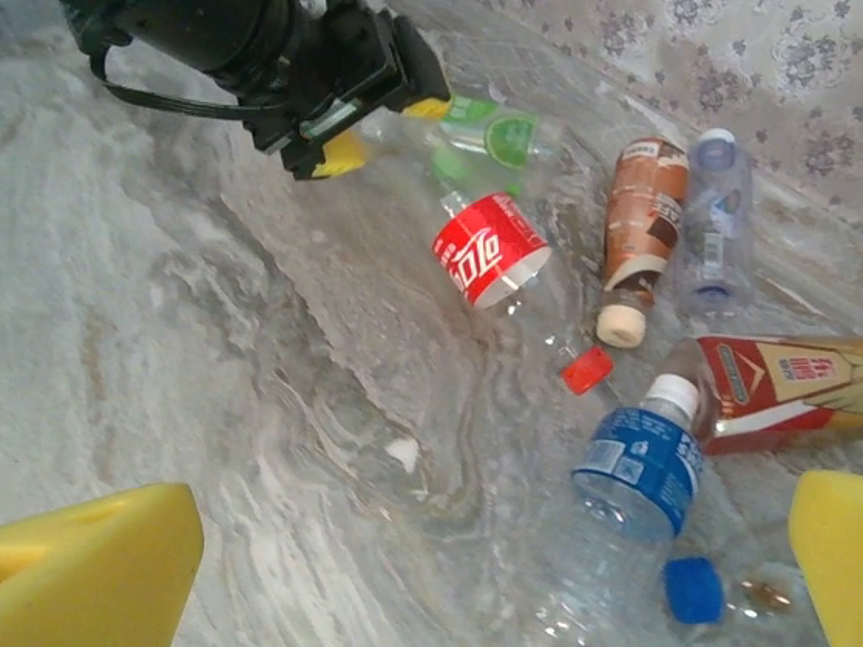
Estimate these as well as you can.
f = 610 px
1. If the screen darkens row by row starting at the top, which of the loose red cap at [585, 366] or the blue-label bottle at [641, 471] goes dark first?
1. the blue-label bottle
2. the loose red cap
2
2. If the loose red cap at [585, 366] and the long amber bottle at [803, 386] traded places, would the loose red cap at [585, 366] then be on the left or right of the long amber bottle at [803, 386] in the photo?
1. left
2. right
2
3. Cutting the print down the middle and keeping only the left piece, would you still have most of the blue-label bottle at [641, 471]?
1. no
2. yes
1
4. If this photo were mirrored by mistake, on which side of the blue-label bottle at [641, 471] would the long amber bottle at [803, 386] appear, left or right?
1. right
2. left
2
5. Someone sees this photo reflected in a mirror. Which half, right or left, should they look at to find the loose red cap at [585, 366]?
1. right
2. left
2
